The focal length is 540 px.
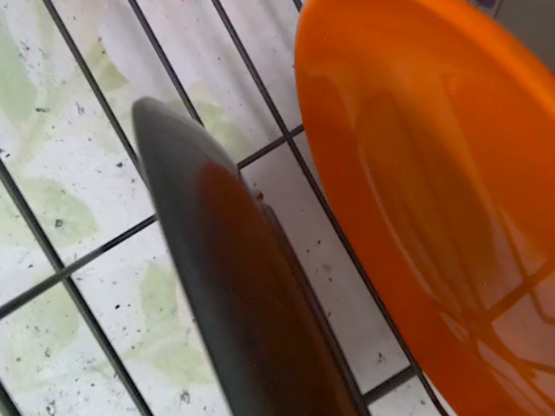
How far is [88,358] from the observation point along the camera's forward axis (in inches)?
9.09

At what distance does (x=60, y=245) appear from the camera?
22.6 centimetres

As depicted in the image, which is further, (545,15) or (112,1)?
(112,1)

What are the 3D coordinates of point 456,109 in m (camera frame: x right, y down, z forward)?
(0.038, -0.019, 0.114)

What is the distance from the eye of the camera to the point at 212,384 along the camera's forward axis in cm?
23.3

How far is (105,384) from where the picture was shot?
0.232m

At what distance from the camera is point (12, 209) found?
225 millimetres

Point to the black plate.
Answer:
(270, 328)

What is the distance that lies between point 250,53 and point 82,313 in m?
0.121

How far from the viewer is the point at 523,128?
94mm

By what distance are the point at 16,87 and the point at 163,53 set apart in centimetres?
6.0

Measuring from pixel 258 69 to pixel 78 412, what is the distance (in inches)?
6.03

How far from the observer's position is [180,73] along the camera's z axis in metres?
0.221

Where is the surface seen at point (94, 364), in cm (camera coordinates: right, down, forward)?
(-7.7, 6.2, 23.1)

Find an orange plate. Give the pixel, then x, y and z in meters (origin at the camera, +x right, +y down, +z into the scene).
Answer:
(500, 259), at (0.054, 0.012, 0.130)

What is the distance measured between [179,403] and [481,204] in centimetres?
16.1

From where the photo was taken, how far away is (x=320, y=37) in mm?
146
